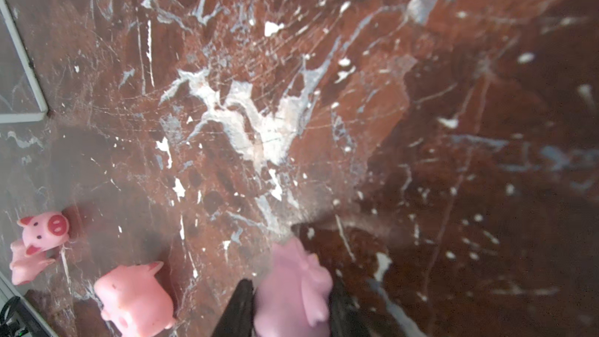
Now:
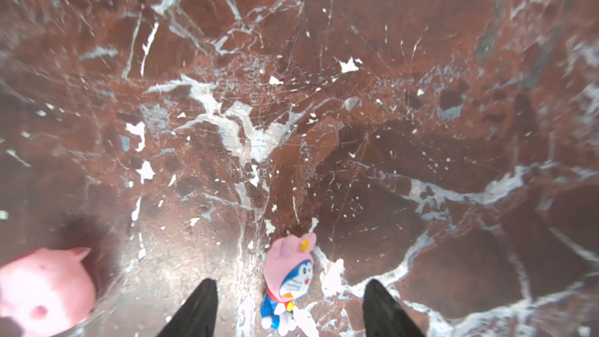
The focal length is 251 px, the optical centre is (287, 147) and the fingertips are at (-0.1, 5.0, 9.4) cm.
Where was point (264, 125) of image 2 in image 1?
[271, 106]
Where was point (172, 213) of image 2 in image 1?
[206, 233]
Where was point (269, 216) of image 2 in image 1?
[307, 245]
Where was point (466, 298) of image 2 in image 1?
out of view
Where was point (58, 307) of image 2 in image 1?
[130, 320]
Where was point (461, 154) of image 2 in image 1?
out of view
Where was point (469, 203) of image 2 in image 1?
out of view
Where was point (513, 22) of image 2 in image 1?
out of view
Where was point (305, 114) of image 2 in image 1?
[330, 66]
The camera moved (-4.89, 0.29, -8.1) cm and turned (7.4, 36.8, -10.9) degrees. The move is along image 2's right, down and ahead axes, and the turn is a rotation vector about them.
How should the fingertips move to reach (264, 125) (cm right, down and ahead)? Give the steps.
Same point in image 1: (271, 106)
Lens distortion: small
Without the rotation = (271, 106) rotated by (-7.4, -36.8, 10.9) degrees = (85, 111)
Parallax in x = 85 - 264 = -179 px
Pixels from centre = 85 - 287 = -202 px
Depth = (focal length * move right - pixels from centre * move ahead) / parallax = (251 * (-4.89) - (-202) * (-8.1)) / (-179) = (-1227.39 - 1636.2) / (-179) = -2863.59 / (-179) = 16.0 cm
Right of the camera = (x - centre x) * depth / focal length = (264 - 287) * 16.0 / 251 = -1.5 cm
Down from the camera = (y - centre y) * depth / focal length = (125 - 147) * 16.0 / 251 = -1.4 cm
Offset = (right, down, depth) - fingertips = (-1.5, -1.4, 16.0) - (-0.1, 5.0, 9.4) = (-1.4, -6.4, 6.6) cm
Between the fingers? no
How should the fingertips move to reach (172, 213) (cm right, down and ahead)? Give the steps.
Same point in image 1: (206, 233)
Lens distortion: small
Without the rotation = (206, 233) rotated by (-7.4, -36.8, 10.9) degrees = (-130, 297)
Parallax in x = -130 - 172 = -302 px
Pixels from centre = -130 - 287 = -417 px
Depth = (focal length * move right - pixels from centre * move ahead) / parallax = (251 * (-4.89) - (-417) * (-8.1)) / (-302) = (-1227.39 - 3377.7) / (-302) = -4605.09 / (-302) = 15.2 cm
Right of the camera ≈ -7.0 cm
Down from the camera ≈ 3.7 cm
Offset = (right, down, depth) - fingertips = (-7.0, 3.7, 15.2) - (-0.1, 5.0, 9.4) = (-6.9, -1.3, 5.8) cm
Between the fingers? no
